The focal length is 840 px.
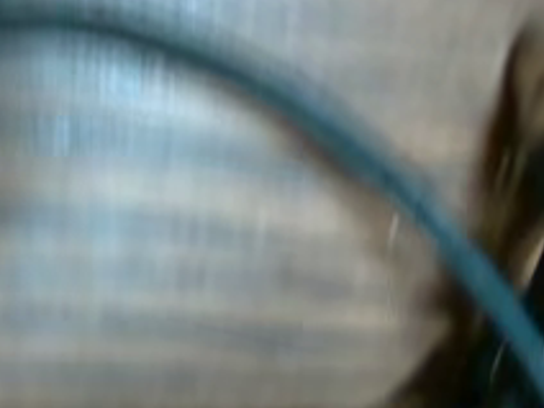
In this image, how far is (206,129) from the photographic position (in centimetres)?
10.0

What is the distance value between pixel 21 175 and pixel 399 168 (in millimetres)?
47

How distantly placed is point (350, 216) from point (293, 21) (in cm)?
2.5

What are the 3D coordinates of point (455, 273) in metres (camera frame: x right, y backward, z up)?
(0.026, -0.115, -0.010)

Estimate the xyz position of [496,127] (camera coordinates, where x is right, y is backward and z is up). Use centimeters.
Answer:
(3.1, -11.6, 1.0)

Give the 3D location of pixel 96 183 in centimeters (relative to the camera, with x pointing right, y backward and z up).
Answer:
(-2.0, -9.6, 0.2)

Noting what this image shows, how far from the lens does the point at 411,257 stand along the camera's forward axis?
113 mm

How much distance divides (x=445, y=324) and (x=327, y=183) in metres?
0.028

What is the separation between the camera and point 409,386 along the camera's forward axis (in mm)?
116

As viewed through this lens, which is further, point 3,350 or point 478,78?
point 478,78

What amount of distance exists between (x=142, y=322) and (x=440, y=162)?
0.045 metres

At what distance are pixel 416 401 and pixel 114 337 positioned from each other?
4.5 centimetres

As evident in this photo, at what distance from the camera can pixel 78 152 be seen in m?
0.094

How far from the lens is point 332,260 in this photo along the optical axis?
10.9 cm

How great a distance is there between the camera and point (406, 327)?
0.115m

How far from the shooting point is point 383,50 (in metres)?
0.108

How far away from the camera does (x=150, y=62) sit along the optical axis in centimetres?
9.6

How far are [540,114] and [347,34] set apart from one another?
0.029 metres

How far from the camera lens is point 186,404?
10.3 centimetres
